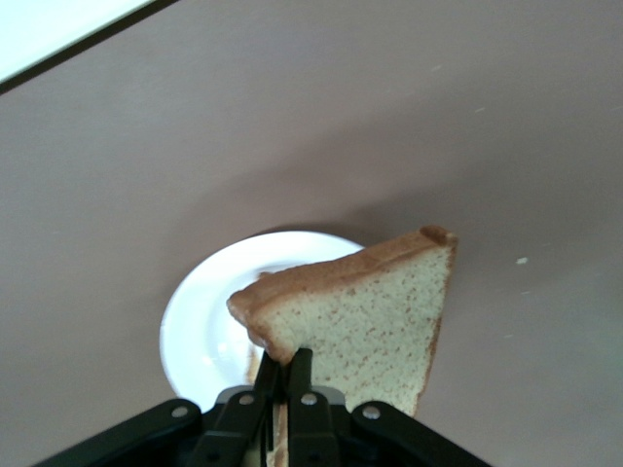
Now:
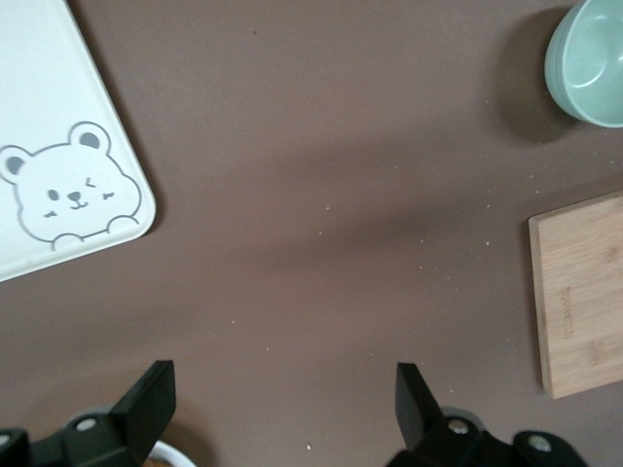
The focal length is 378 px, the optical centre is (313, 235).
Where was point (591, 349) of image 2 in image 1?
out of view
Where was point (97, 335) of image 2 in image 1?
[258, 103]
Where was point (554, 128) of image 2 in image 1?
out of view
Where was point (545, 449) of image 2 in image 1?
on the gripper
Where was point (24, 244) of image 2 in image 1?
out of view
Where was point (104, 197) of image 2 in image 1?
out of view
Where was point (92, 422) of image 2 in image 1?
on the gripper
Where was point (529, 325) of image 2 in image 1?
out of view
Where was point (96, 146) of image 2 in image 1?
out of view
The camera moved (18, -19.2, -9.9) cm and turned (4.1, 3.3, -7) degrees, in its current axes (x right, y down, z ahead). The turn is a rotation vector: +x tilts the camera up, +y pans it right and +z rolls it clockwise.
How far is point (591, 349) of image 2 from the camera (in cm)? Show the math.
Match in image 1: out of view, so can't triangulate
Estimated depth ≈ 43.9 cm
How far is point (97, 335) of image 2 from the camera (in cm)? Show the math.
Match in image 1: (258, 103)
Lens distortion: small
Without the rotation = (258, 103) rotated by (-4.1, -3.3, 7) degrees = (252, 125)
Disparity in y = 125 - 335 = -210 px
Pixels from centre = 125 - 235 = -110 px
Depth = (focal length · move down - pixels from centre · move ahead) / disparity = (378 · (-19.2) - (-110) · (-9.9)) / (-210) = (-7257.6 - 1089) / (-210) = -8346.6 / (-210) = 39.7 cm
